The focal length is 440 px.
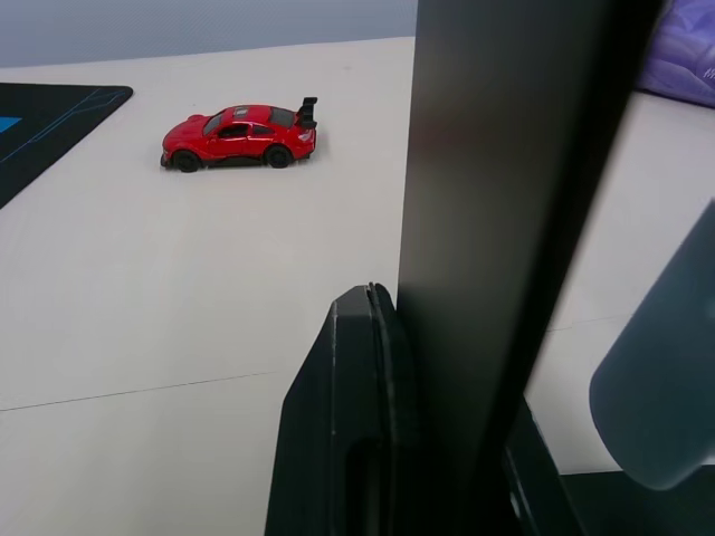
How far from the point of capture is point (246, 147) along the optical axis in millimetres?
280

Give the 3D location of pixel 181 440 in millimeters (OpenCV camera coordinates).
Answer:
(-60, 61, 150)

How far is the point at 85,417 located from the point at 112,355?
0.089ft

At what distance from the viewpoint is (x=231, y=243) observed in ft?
0.752

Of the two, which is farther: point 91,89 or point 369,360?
point 91,89

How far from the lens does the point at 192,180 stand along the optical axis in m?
0.279

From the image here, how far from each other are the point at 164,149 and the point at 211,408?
19.3cm

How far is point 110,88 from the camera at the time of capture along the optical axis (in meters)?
0.398

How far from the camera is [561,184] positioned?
3.5 centimetres

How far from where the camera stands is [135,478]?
0.461ft

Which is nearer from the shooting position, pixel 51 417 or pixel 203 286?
pixel 51 417

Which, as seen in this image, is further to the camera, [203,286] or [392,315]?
[203,286]

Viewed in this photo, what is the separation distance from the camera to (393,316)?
0.076m

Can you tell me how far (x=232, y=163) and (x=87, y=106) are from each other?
18.3cm

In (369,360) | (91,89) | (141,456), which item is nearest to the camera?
(369,360)

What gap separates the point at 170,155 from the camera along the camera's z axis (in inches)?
11.10

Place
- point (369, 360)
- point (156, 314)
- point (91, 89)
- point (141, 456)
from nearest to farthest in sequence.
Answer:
1. point (369, 360)
2. point (141, 456)
3. point (156, 314)
4. point (91, 89)

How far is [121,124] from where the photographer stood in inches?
13.56

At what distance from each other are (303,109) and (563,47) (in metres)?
0.274

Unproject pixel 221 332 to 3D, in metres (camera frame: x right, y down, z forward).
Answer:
(-0.057, 0.029, 0.185)

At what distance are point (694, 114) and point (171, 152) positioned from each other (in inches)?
14.83

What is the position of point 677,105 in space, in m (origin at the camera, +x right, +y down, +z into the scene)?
(0.250, -0.123, 0.333)
